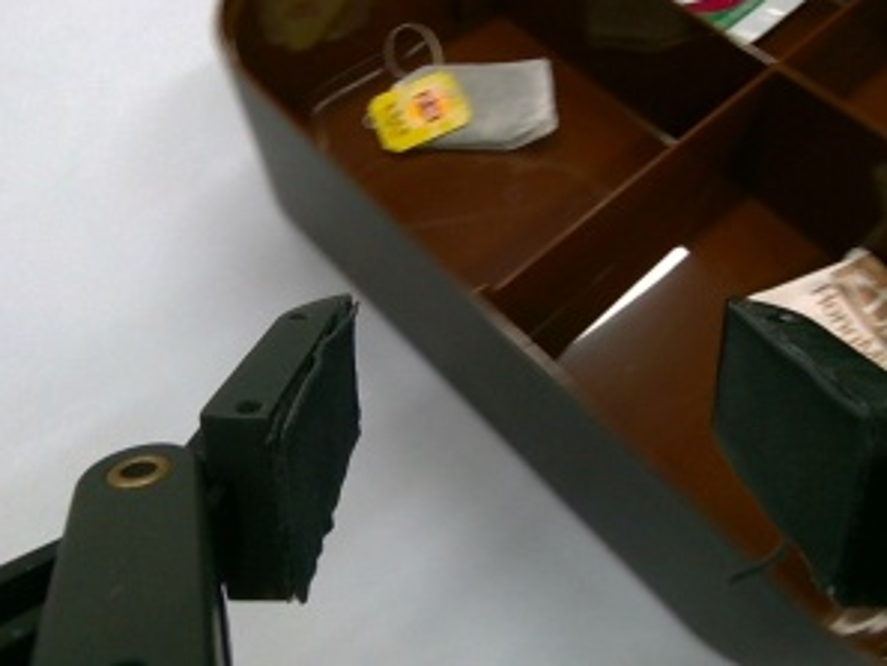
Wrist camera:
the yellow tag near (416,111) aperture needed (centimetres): 3.2
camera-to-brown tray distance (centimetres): 21.0
